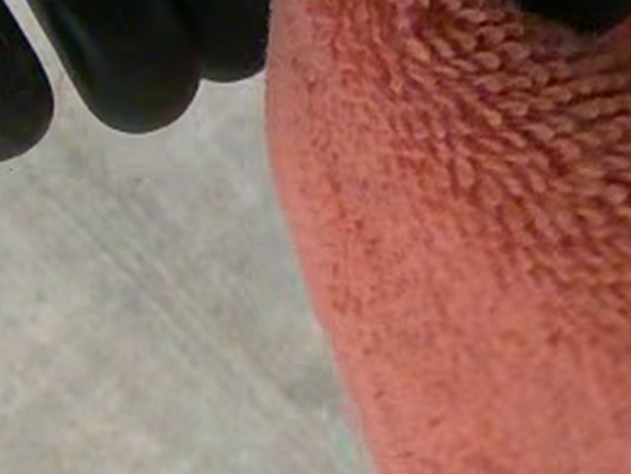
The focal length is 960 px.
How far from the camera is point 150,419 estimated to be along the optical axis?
73.2 cm

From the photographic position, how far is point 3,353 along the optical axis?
69.9 cm

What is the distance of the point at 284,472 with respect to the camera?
76.4 cm

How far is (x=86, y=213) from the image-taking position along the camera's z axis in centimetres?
72.9

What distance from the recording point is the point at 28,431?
701 mm

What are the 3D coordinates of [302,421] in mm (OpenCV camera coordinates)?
(-12, 143, 773)

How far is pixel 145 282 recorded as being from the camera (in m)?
0.740

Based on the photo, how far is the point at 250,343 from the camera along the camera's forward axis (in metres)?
0.764

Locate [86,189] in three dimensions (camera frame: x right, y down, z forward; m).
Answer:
(-0.176, -0.037, 0.730)

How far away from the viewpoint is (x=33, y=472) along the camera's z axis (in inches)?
27.56

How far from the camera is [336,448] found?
779mm

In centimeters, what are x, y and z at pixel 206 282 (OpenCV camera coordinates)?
(-8.6, 3.5, 75.6)
